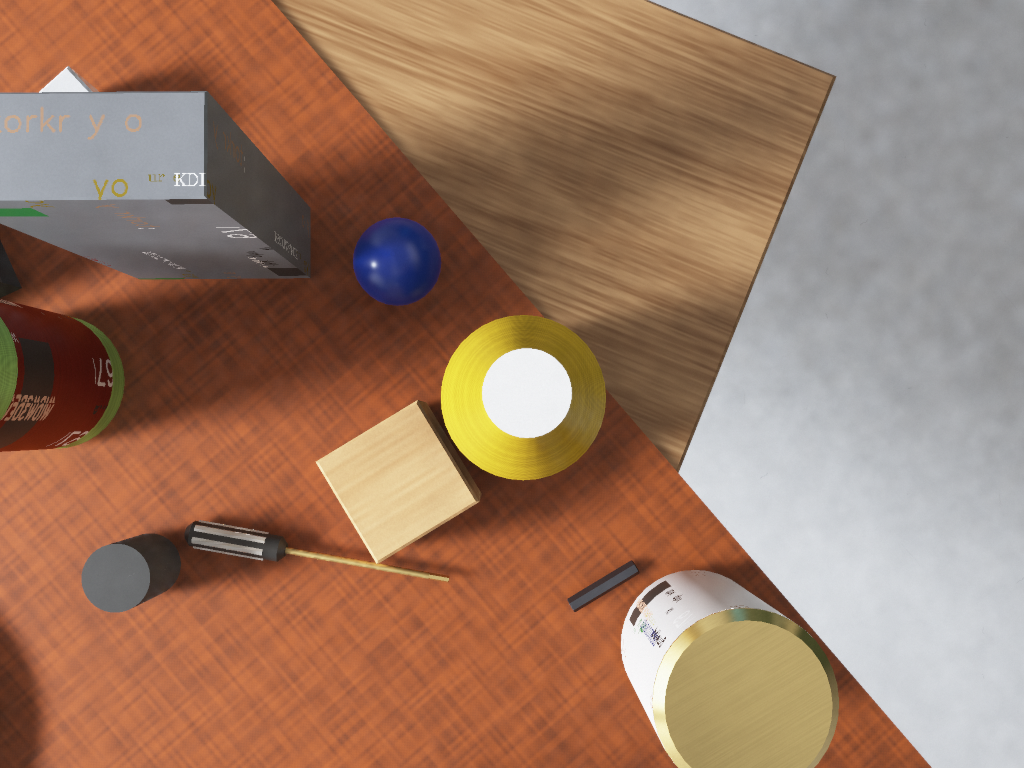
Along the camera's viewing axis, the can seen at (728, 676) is 0.379 m out.
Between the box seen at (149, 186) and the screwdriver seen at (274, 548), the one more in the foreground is the box.
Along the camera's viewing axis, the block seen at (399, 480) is 0.437 m out.
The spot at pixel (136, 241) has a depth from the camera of 0.392 m.
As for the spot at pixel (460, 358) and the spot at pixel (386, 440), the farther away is the spot at pixel (386, 440).
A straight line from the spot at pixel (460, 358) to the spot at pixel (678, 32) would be 0.244 m long.
